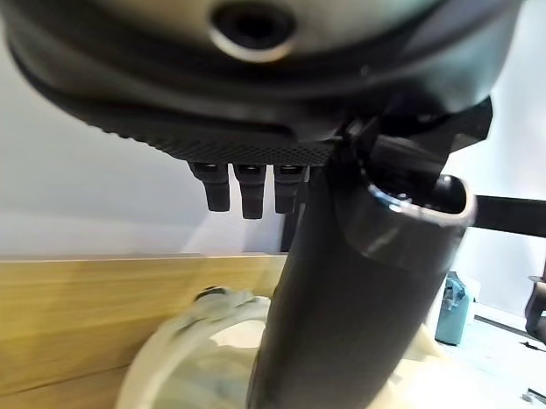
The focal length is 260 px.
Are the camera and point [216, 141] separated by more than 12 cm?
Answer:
No.
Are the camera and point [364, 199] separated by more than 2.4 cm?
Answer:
Yes.
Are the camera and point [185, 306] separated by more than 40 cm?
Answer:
No.
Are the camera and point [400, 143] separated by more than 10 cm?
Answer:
No.
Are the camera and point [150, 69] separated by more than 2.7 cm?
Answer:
Yes.
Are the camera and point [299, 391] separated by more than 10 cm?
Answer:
No.
